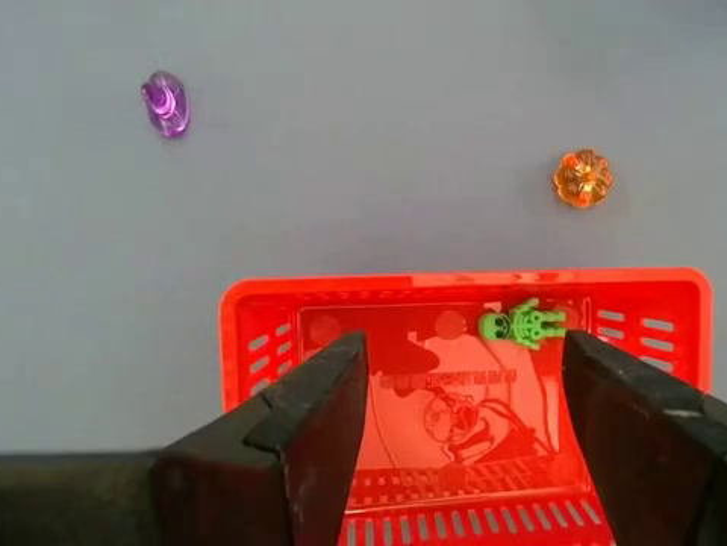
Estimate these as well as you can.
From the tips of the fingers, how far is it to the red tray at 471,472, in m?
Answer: 0.118 m
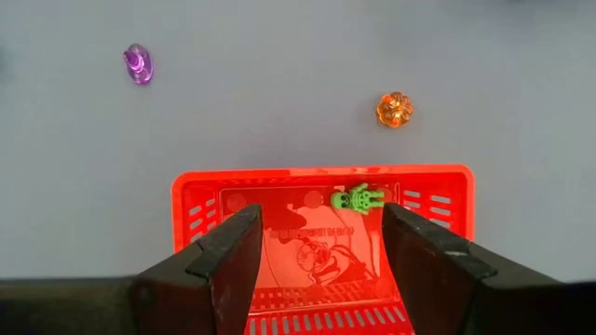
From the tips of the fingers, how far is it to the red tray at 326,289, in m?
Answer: 0.118 m
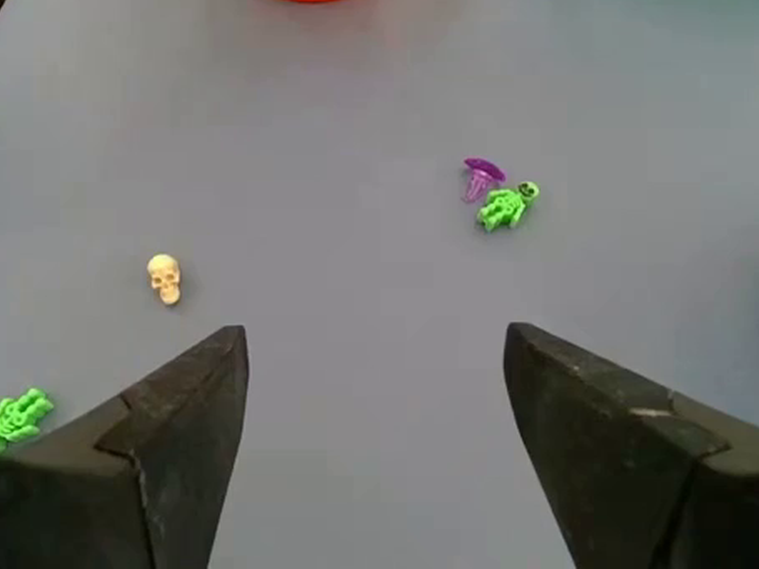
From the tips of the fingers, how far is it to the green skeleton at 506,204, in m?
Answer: 0.191 m
